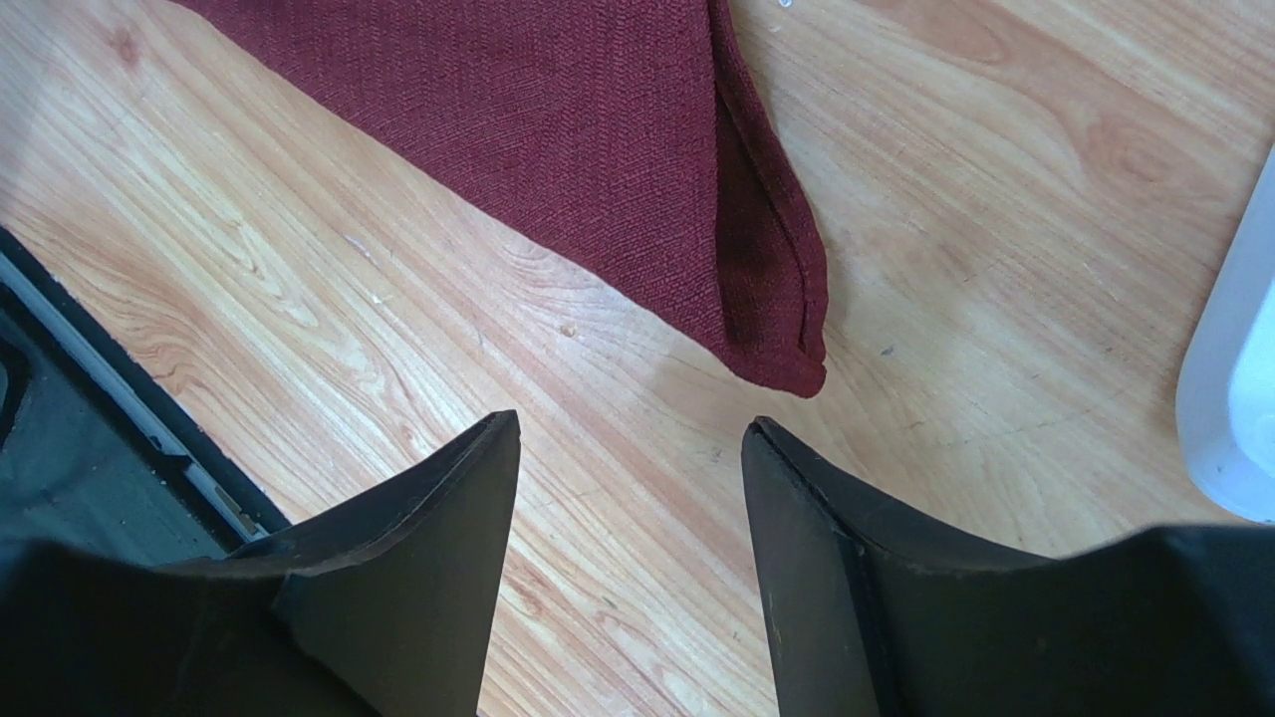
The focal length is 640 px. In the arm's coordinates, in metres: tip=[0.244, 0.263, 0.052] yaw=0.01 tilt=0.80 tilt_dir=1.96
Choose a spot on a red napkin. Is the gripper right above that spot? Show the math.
Red napkin: at (573, 108)
Where the gripper would land: (677, 396)
Offset right in the picture ≈ -0.028 m
Offset up in the picture ≈ 0.081 m
Picture right, in the arm's axes = (cos(yaw), sin(yaw)) = (cos(0.01), sin(0.01)) = (1.000, 0.010)
Picture up, in the arm's axes = (-sin(yaw), cos(yaw)) = (-0.010, 1.000)
Move = offset right × picture right + offset up × picture up = -0.028 × (1.000, 0.010) + 0.081 × (-0.010, 1.000) = (-0.029, 0.081) m
Target = tip + move = (0.244, 0.263) + (-0.029, 0.081) = (0.215, 0.344) m
Length of the move = √((-0.029)² + 0.081²) = 0.086 m
Lined up (within 0.02 m)? 0.086 ≥ 0.02, so no
